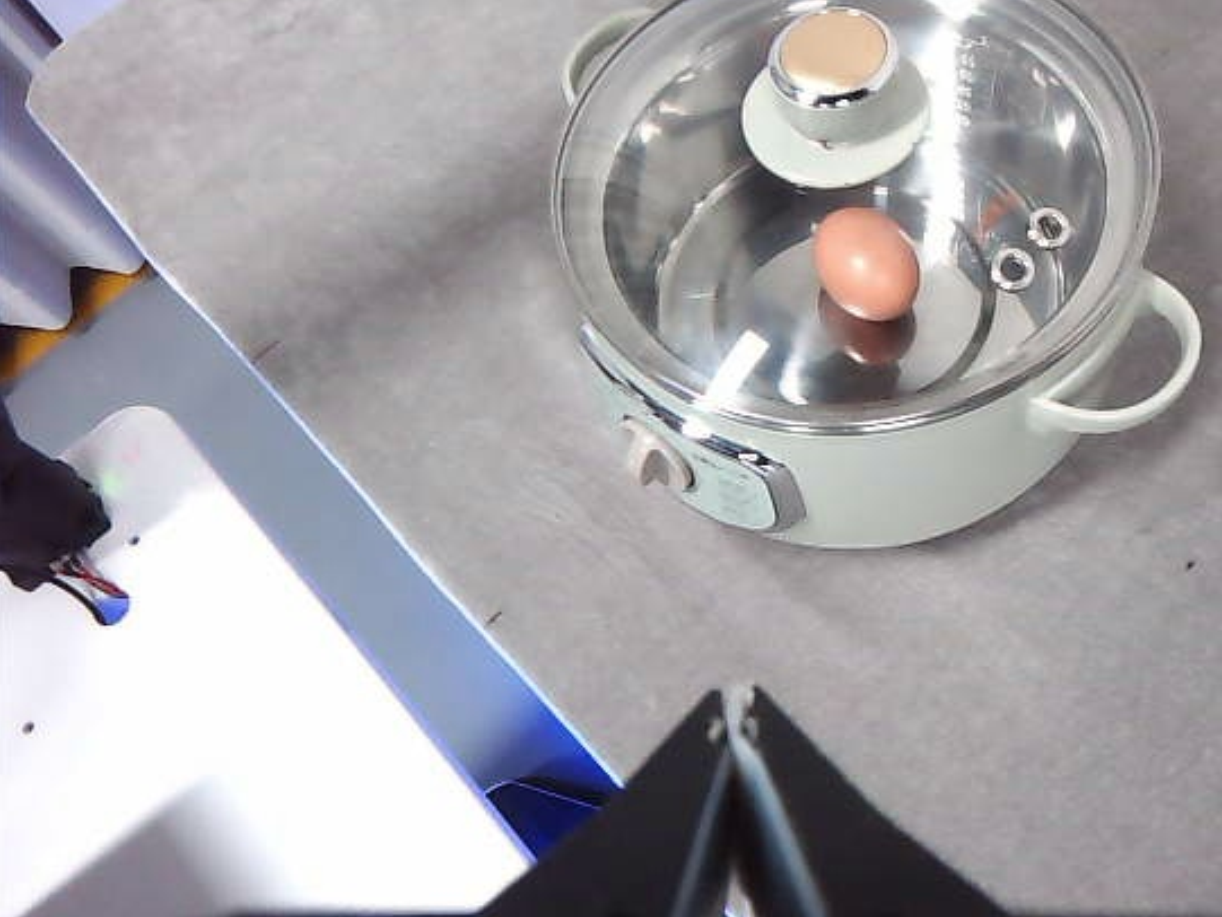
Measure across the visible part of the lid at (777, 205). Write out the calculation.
Real size ≈ 24.3 cm
Edge pixels: (554, 205), (1153, 205)
Size in pixels = 1153 - 554 = 599 px
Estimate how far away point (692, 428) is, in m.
0.397
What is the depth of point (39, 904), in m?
0.468
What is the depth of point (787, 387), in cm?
49.2
